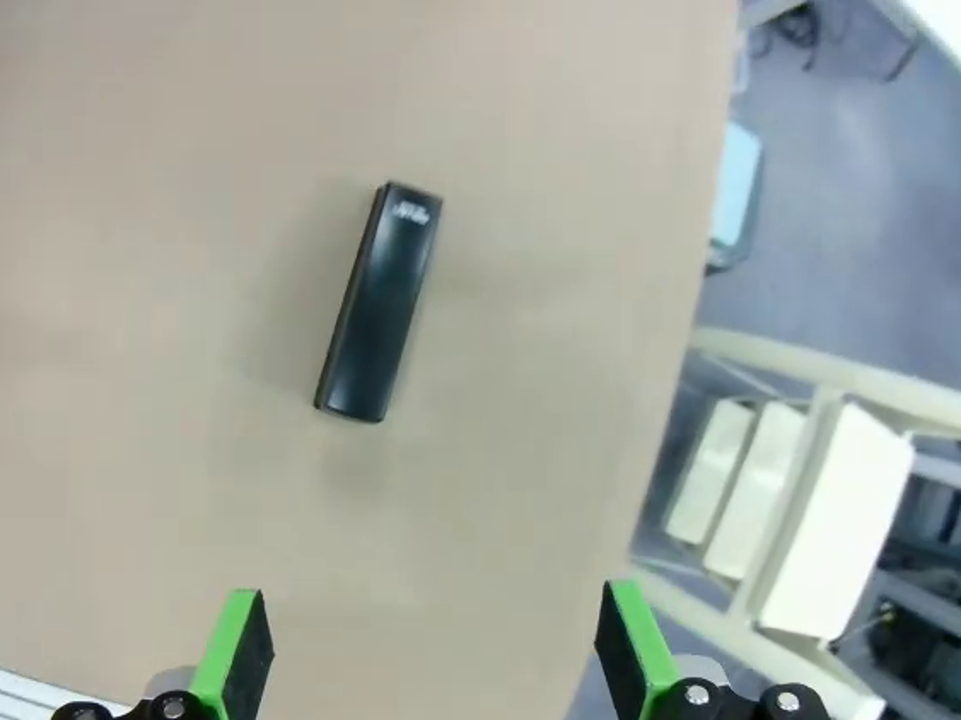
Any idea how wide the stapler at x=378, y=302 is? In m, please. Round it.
Approx. 0.03 m.
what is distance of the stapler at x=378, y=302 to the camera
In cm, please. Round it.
Approx. 27 cm.
